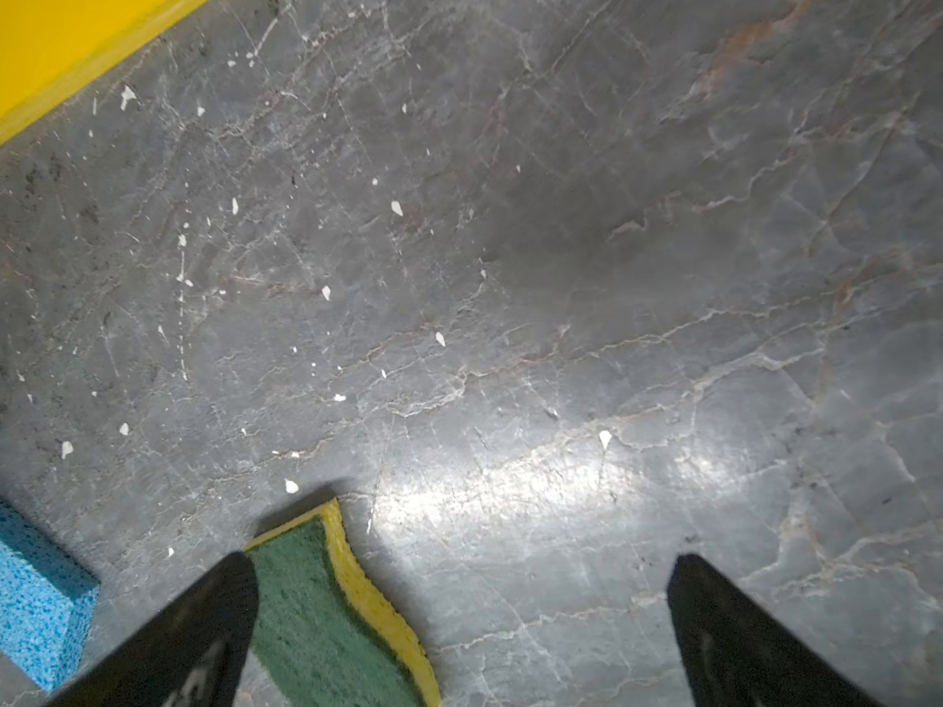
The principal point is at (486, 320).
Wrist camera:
**Question:** In mm, what are the coordinates of the blue sponge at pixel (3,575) in a camera-aligned frame (x forward, y right, z down) whose origin is the gripper's fingertip point?
**Answer:** (176, -291, 96)

**Question:** where's the bottom scourer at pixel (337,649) relative to the fingertips? xyz in mm, axes x forward, y right, z down
**Answer:** (102, -57, 87)

